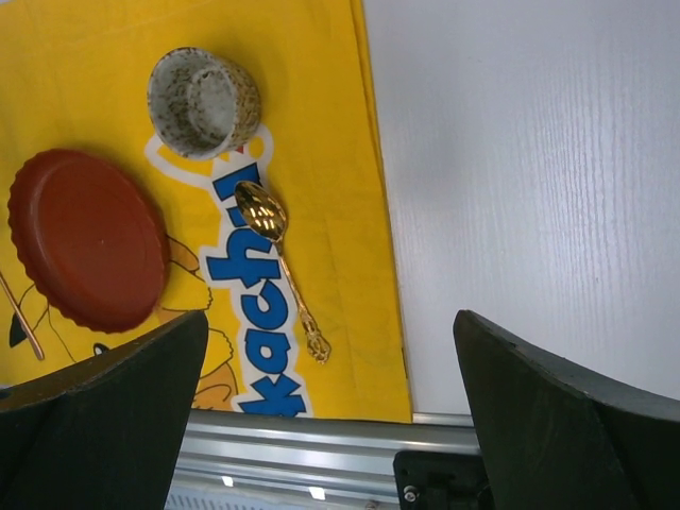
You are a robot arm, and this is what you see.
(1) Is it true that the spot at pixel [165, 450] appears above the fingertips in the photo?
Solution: no
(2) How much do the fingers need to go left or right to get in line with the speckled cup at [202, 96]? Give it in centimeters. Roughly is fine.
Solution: 10 centimeters left
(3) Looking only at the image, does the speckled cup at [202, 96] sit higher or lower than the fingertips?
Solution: higher
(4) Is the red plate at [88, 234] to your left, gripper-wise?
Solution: yes
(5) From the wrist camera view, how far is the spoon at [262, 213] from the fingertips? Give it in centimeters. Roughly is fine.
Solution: 18 centimeters
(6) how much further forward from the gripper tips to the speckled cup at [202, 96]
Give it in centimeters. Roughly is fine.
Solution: 21 centimeters
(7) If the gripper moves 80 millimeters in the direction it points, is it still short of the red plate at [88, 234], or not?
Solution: yes
